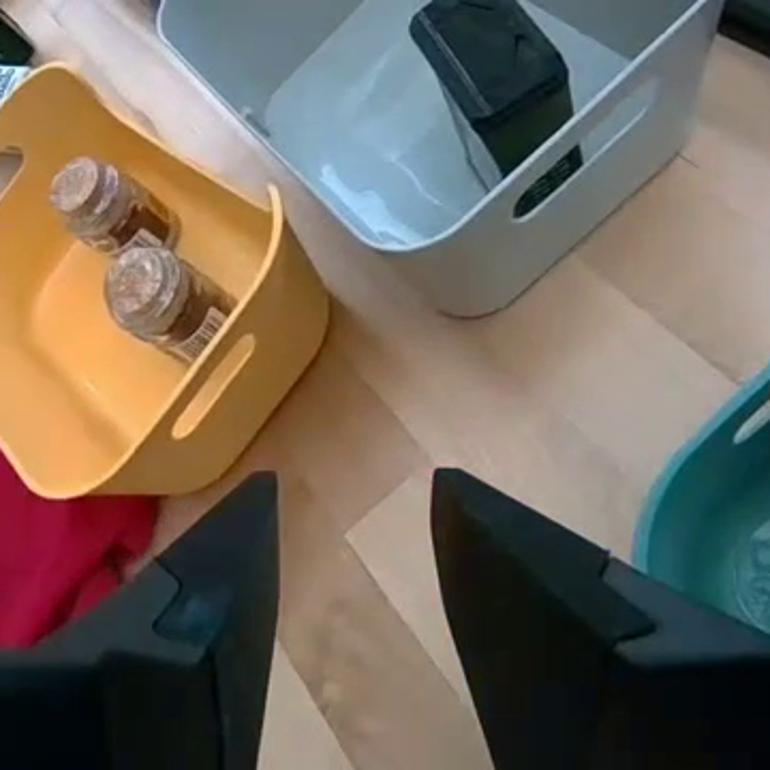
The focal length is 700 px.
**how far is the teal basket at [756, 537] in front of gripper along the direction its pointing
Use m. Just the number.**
0.087

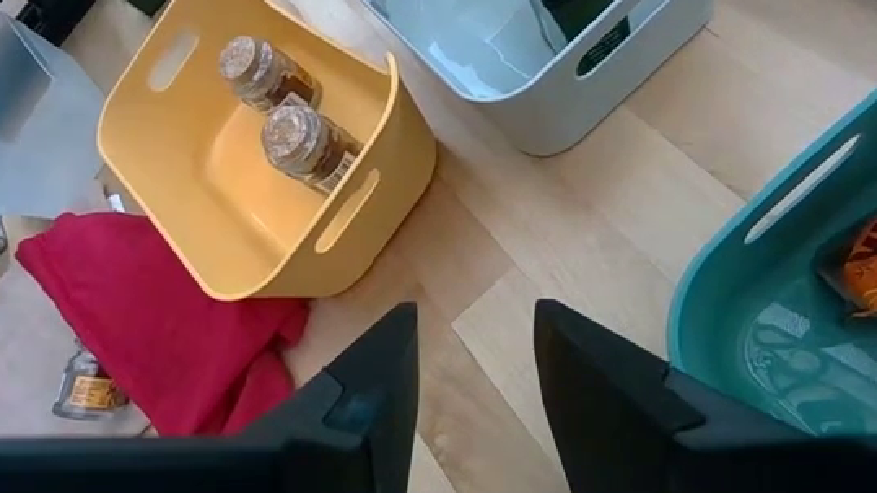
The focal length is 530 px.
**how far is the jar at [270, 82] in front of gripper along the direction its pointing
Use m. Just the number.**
0.244

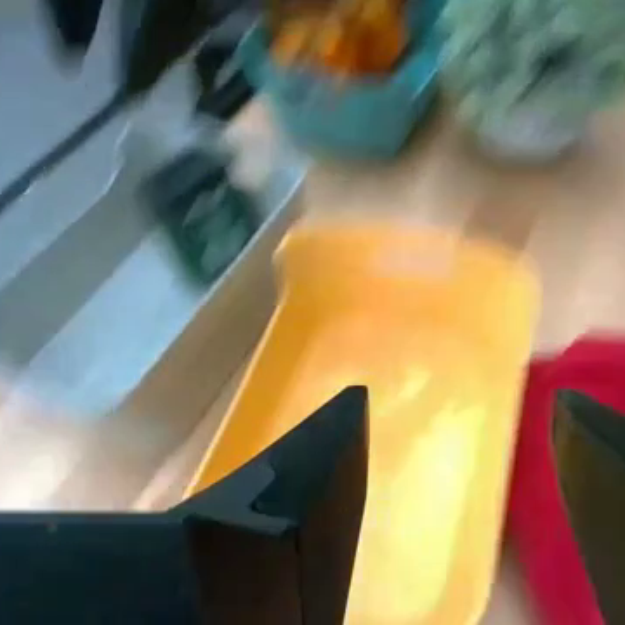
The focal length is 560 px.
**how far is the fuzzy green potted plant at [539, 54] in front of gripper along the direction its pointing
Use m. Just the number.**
0.325

